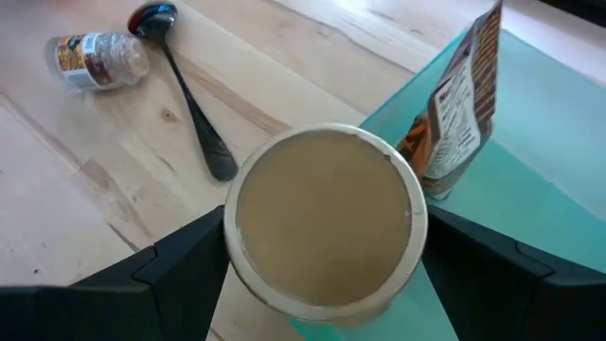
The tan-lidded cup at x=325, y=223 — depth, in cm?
approx. 9.0 cm
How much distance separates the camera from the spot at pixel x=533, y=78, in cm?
approx. 23.4 cm
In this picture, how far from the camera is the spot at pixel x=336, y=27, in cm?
approx. 26.7 cm
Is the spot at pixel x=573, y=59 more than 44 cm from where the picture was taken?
no
